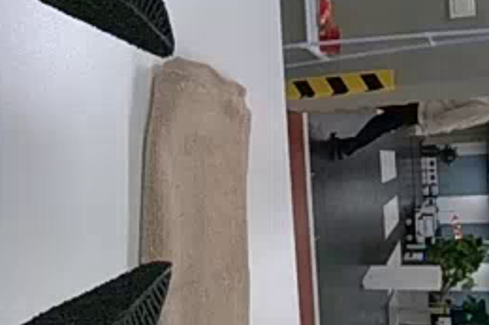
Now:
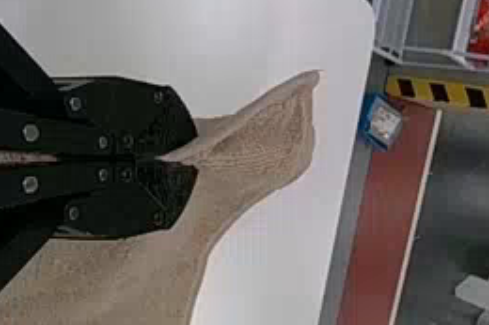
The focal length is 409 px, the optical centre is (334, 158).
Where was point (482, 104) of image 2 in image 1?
[343, 89]
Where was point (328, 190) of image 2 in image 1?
[275, 97]
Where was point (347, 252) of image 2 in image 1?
hidden
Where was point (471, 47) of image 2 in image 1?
[322, 37]
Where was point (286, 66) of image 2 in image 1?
out of view
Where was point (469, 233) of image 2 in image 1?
[359, 227]
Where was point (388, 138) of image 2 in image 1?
hidden
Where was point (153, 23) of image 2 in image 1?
out of view
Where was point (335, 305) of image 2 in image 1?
out of view
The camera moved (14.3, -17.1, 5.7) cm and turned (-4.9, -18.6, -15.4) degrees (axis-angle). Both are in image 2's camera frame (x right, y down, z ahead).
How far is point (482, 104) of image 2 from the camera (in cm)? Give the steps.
Same point in image 1: (343, 89)
Lens distortion: small
With the camera's turn undone = (343, 89) rotated by (4.9, 18.6, 15.4) degrees = (507, 71)
Parallax in y = 71 − 104 = -33 px
Pixels from centre = 71 − 158 = -87 px
Depth = (focal length × move down − pixels from centre × move ahead) ÷ parallax = (409 × (-17.1) − (-87) × 5.7) ÷ (-33) = (-6993.9 − (-495.9)) ÷ (-33) = -6498 ÷ (-33) = 196.9 cm
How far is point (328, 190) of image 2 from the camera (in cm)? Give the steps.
Same point in image 1: (275, 97)
Lens distortion: small
With the camera's turn undone = (275, 97) rotated by (4.9, 18.6, 15.4) degrees = (432, 64)
Parallax in y = 64 − 190 = -126 px
Pixels from centre = 64 − 158 = -94 px
Depth = (focal length × move down − pixels from centre × move ahead) ÷ parallax = (409 × (-17.1) − (-94) × 5.7) ÷ (-126) = (-6993.9 − (-535.8)) ÷ (-126) = -6458.1 ÷ (-126) = 51.3 cm
